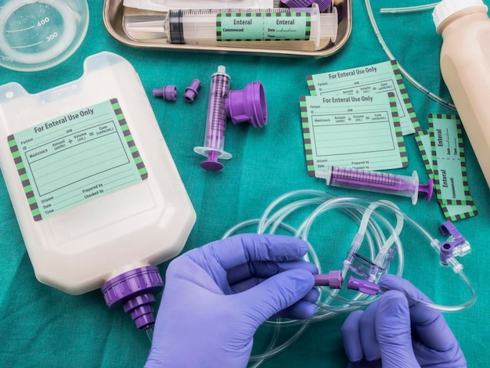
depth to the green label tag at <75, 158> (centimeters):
62.7
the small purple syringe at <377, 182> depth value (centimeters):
66.4
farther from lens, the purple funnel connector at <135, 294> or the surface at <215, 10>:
surface at <215, 10>
